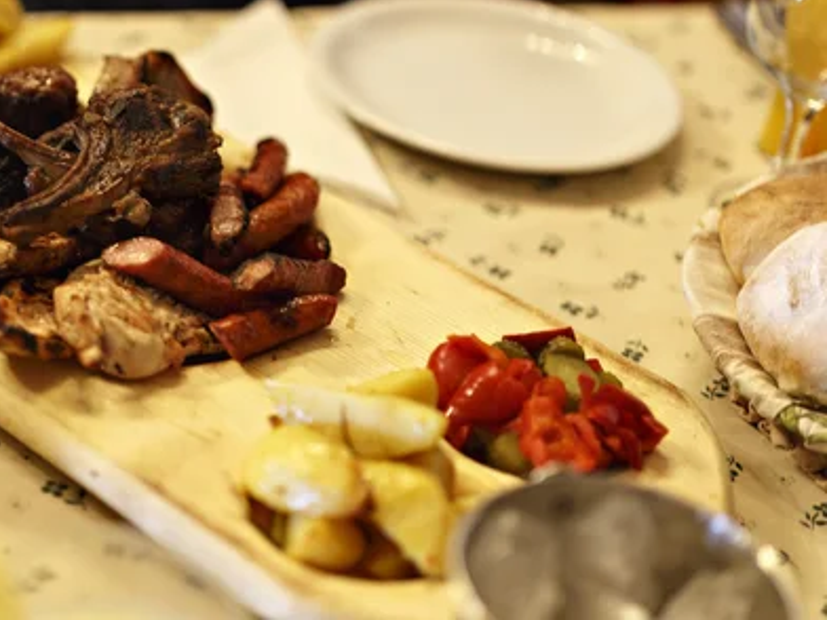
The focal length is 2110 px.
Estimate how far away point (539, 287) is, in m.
1.176
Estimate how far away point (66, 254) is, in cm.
103.7
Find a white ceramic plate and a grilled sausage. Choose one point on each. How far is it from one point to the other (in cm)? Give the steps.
White ceramic plate: pixel (496, 83), depth ≈ 138.2 cm
Grilled sausage: pixel (176, 275), depth ≈ 102.3 cm
Difference across the image ≈ 23.6 cm
Depth difference = 138.2 − 102.3 = 35.9 cm
Straight-line distance = √(difference across the image² + depth difference²) = √(23.6² + 35.9²) = 43.0 cm
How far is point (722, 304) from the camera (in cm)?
107.4
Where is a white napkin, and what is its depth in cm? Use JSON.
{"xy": [283, 100], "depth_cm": 133.4}
